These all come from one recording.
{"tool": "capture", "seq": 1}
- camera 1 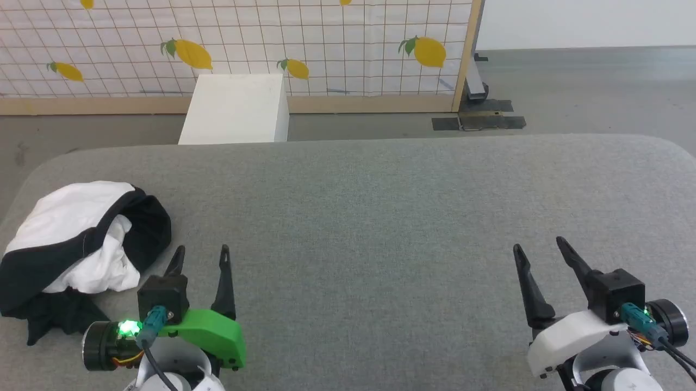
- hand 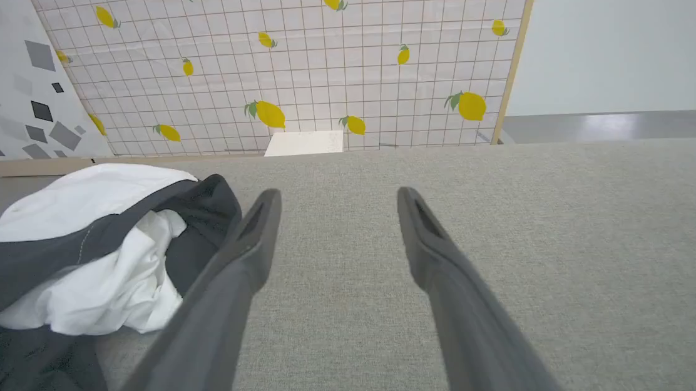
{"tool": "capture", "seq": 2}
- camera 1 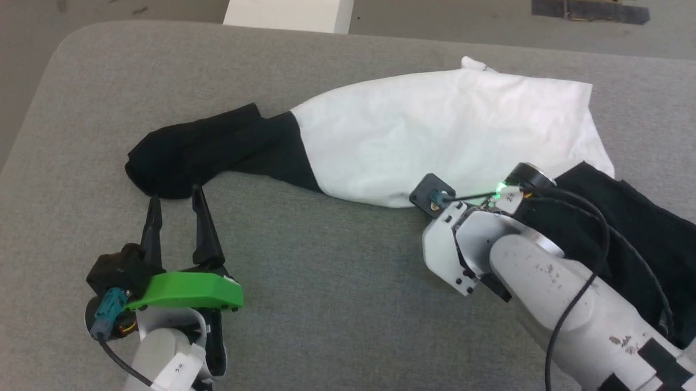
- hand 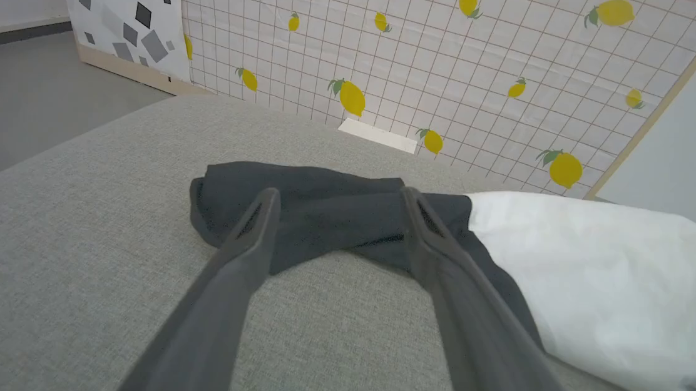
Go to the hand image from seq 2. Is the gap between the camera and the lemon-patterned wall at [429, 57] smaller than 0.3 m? nope
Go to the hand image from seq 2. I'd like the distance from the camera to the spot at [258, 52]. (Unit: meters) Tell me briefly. 0.891 m.
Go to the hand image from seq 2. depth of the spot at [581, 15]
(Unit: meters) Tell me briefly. Close to 0.641 m.
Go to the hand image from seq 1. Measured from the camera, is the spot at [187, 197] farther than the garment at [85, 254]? yep
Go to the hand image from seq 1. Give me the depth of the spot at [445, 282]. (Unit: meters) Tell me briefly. 0.098 m.
